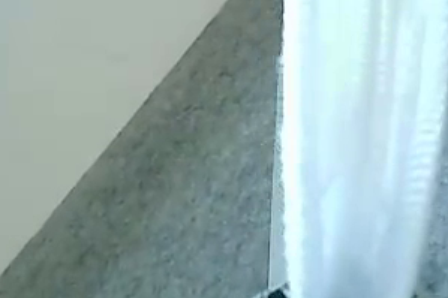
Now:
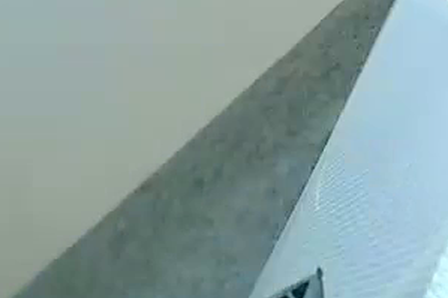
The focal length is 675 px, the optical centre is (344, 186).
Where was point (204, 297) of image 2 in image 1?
out of view
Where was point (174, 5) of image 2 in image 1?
out of view
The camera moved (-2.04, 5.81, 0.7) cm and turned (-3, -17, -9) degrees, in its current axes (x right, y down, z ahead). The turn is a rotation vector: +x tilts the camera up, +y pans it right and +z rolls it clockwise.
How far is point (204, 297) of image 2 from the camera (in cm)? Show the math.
Same point in image 1: out of view, so can't triangulate
Depth by eye ≈ 37.3 cm
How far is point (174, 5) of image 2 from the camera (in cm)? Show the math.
Same point in image 1: out of view, so can't triangulate
Depth by eye ≈ 44.0 cm
